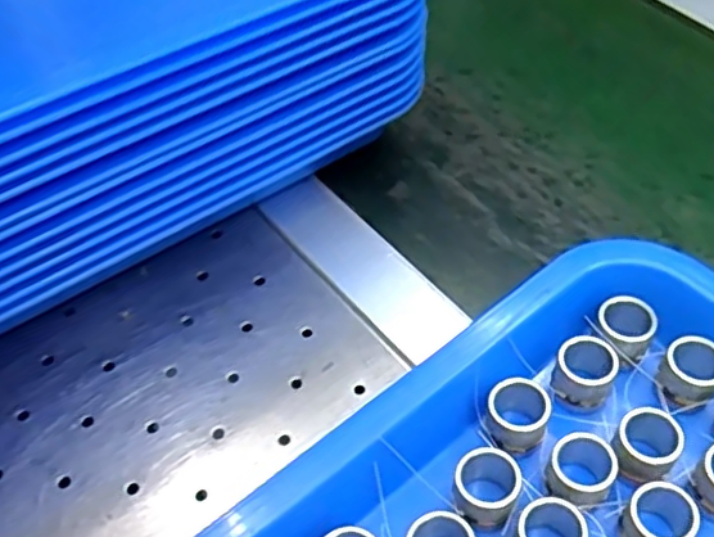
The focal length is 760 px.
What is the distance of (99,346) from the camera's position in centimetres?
34.9

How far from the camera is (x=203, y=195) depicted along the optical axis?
35.3cm

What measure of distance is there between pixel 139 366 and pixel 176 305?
0.035m

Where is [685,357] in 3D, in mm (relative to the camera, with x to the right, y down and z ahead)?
(138, 37, 308)

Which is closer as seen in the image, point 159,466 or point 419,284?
point 159,466

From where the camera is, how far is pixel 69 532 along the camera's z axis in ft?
0.958

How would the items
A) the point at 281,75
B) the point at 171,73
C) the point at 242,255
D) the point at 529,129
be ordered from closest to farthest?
the point at 171,73 < the point at 281,75 < the point at 242,255 < the point at 529,129

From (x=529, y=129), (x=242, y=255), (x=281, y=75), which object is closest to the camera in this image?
(x=281, y=75)

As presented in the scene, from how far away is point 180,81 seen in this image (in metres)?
0.309

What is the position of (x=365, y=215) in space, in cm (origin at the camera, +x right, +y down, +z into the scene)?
(0.5, -2.7, 40.3)

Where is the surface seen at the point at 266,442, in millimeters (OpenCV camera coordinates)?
(-38, 73, 314)

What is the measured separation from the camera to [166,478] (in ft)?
1.001

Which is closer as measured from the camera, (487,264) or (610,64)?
(487,264)

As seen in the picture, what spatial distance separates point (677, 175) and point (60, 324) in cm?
33.4

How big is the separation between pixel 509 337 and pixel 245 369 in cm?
11.7

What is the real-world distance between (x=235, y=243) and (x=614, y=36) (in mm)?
299

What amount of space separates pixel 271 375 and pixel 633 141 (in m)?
0.258

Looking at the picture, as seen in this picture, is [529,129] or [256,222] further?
[529,129]

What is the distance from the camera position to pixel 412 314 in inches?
14.07

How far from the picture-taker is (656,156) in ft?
1.428

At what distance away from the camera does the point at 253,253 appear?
383 mm

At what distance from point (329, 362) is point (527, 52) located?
0.275 meters

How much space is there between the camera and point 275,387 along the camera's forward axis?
331 mm
